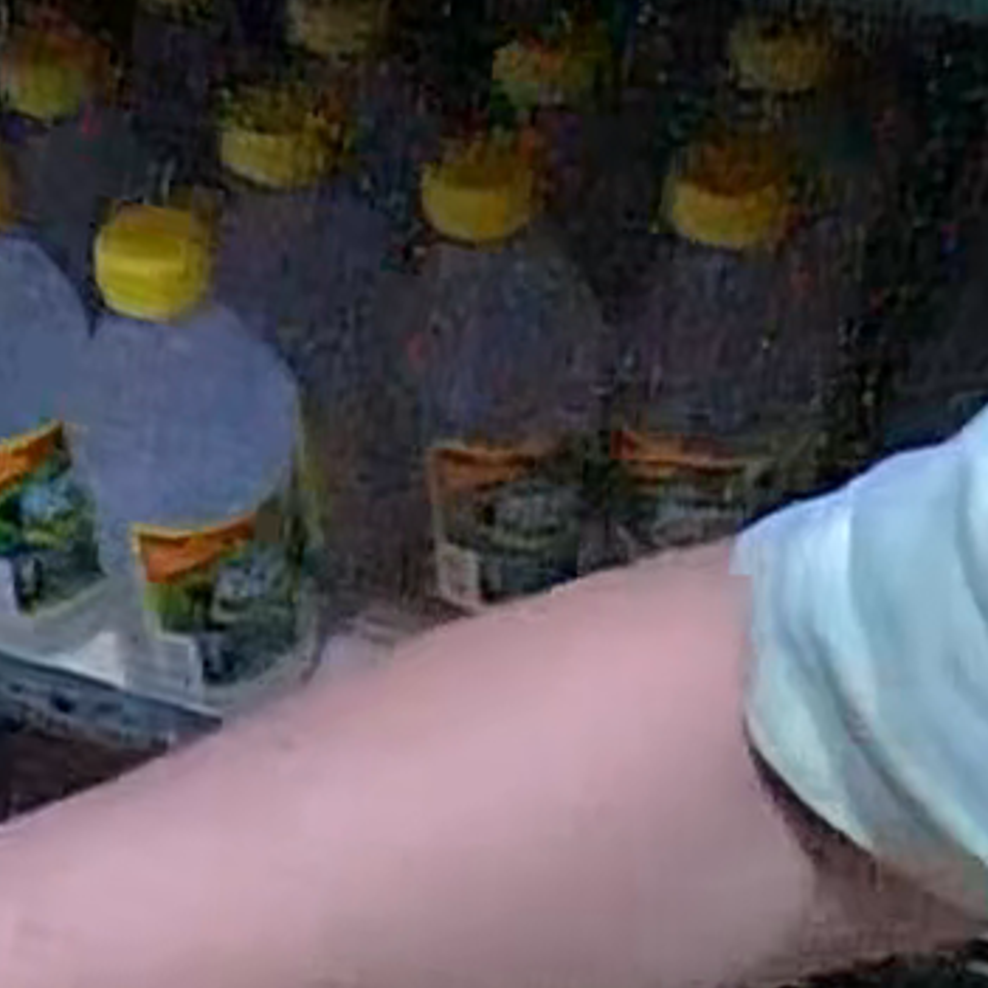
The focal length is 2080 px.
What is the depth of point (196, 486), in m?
0.575
